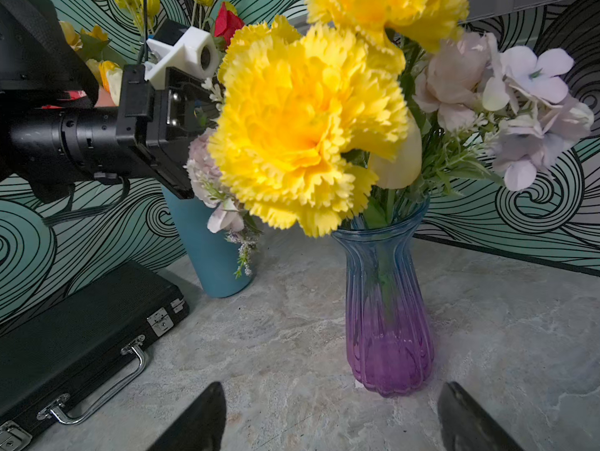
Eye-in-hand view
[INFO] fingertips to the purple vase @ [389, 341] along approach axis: 0.155 m
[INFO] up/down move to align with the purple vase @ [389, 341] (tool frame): Down: 0.131 m
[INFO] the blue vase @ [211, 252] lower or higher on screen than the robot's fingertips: Higher
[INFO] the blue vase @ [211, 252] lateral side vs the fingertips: Left
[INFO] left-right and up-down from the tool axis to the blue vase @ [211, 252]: Left: 0.209 m, then down: 0.152 m
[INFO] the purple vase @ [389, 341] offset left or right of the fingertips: Right: 0.062 m
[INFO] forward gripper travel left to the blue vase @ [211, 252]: 0.366 m
